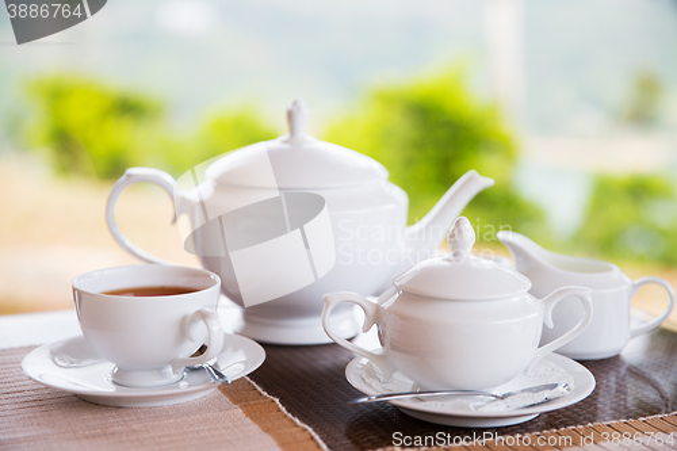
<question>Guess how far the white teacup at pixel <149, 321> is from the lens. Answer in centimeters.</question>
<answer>59.7 cm.</answer>
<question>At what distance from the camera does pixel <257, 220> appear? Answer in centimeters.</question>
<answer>70.3 cm.</answer>
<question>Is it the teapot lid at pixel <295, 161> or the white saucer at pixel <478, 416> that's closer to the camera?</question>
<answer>The white saucer.</answer>
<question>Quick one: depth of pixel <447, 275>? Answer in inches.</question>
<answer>23.2 in.</answer>
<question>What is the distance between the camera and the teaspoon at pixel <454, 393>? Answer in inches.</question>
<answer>23.1 in.</answer>
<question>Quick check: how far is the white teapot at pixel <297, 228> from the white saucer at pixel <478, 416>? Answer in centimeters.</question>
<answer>20.1 cm.</answer>
